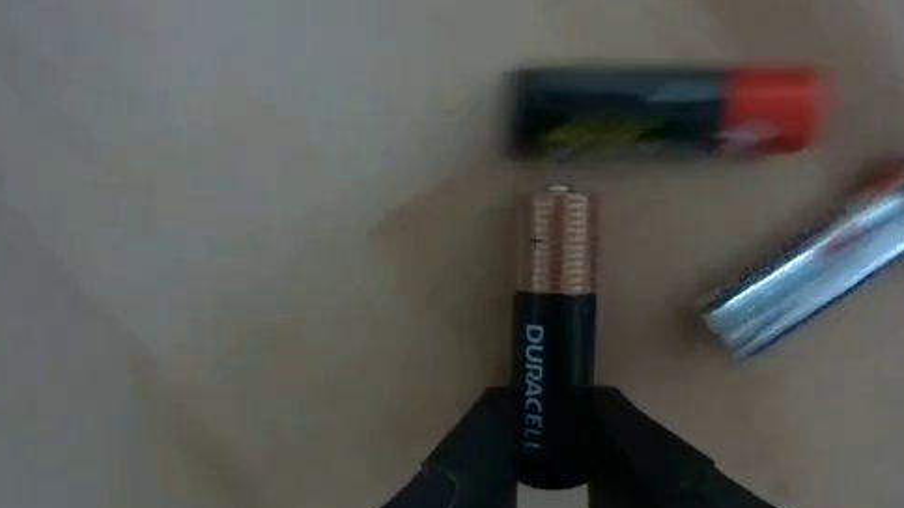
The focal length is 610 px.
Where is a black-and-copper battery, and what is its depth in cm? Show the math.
Location: (553, 312)
Endpoints: (549, 488), (557, 186)
Size in pixels = √((557 − 549)² + (488 − 186)²) = 302 px
Real size ≈ 4.6 cm
Distance from the camera = focal length × real size ÷ size in pixels = 610 × 4.6 ÷ 302 = 9.3 cm
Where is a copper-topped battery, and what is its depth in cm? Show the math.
Location: (557, 215)
Endpoints: (555, 294), (560, 185)
Size in pixels = √((560 − 555)² + (294 − 185)²) = 109 px
Real size ≈ 1.7 cm
Distance from the camera = focal length × real size ÷ size in pixels = 610 × 1.7 ÷ 109 = 9.5 cm
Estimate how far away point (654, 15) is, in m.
0.101
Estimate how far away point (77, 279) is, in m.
0.105
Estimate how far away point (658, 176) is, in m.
0.105
